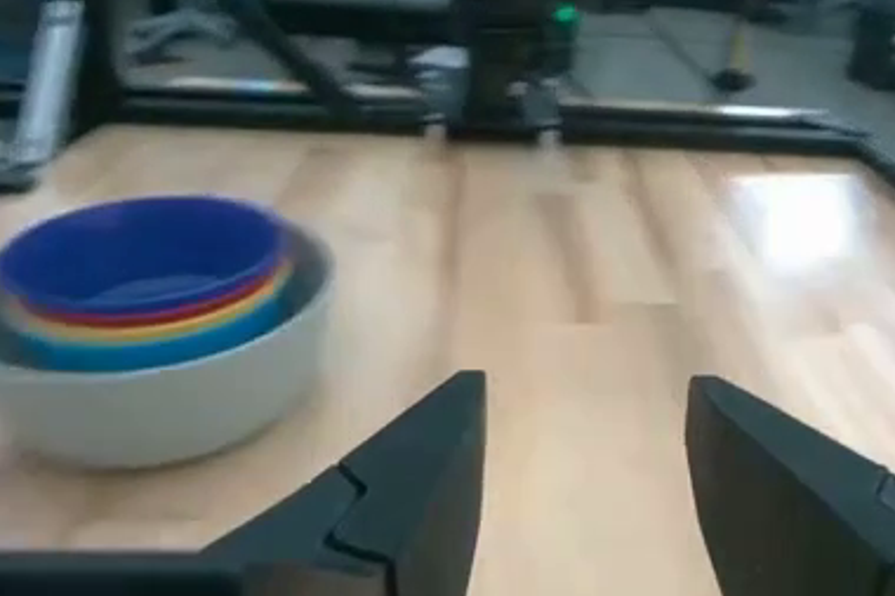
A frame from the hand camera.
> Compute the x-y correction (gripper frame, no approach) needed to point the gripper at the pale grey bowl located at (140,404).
Left by 15.6 cm / down by 9.0 cm
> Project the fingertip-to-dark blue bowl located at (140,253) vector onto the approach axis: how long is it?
Around 25.3 cm
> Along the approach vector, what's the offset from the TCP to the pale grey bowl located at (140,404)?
Around 15.3 cm
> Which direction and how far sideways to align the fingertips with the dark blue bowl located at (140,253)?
Left by 19.9 cm
